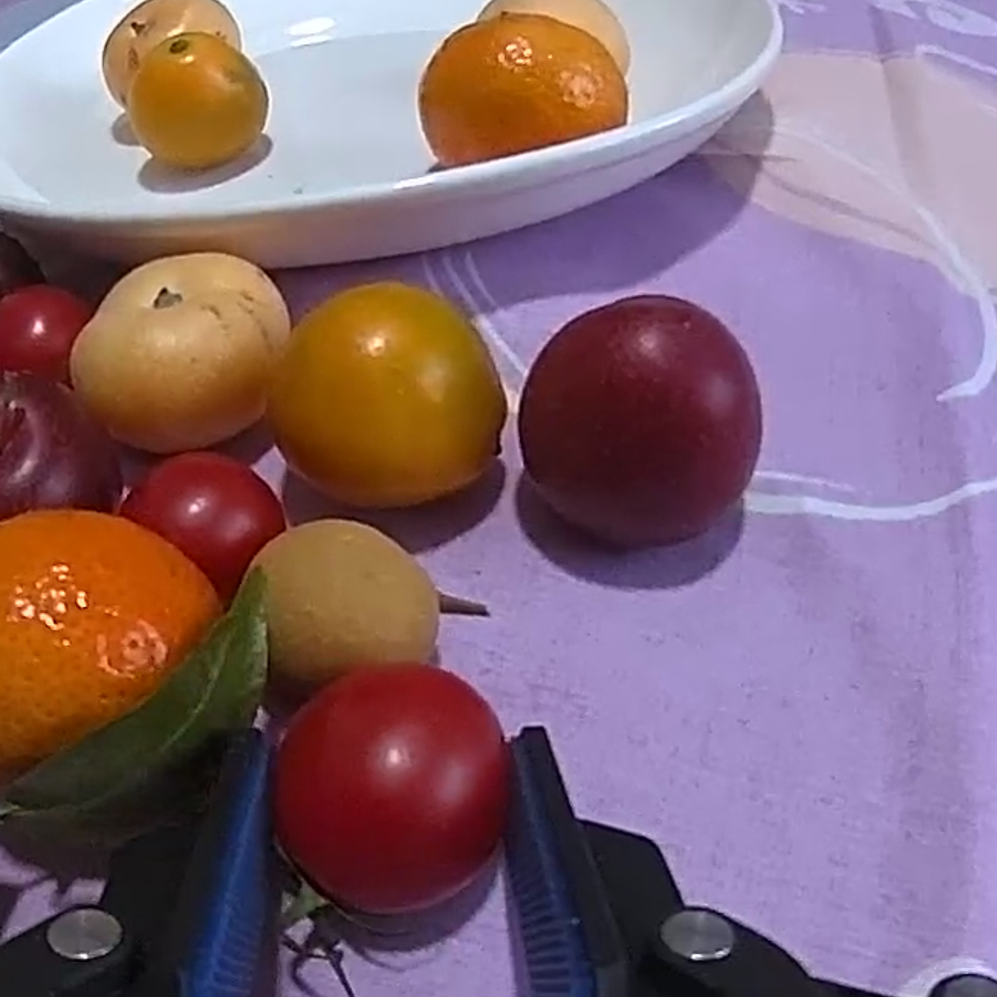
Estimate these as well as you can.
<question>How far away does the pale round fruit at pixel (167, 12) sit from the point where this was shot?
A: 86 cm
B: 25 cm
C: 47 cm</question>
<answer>B: 25 cm</answer>
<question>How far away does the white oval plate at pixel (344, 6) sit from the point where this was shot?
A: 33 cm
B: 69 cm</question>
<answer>A: 33 cm</answer>
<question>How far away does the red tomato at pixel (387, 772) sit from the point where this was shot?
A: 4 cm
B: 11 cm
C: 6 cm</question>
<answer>B: 11 cm</answer>
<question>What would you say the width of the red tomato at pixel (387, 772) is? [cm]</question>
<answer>3 cm.</answer>
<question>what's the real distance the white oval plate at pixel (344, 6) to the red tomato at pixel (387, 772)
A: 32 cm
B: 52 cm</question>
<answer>A: 32 cm</answer>
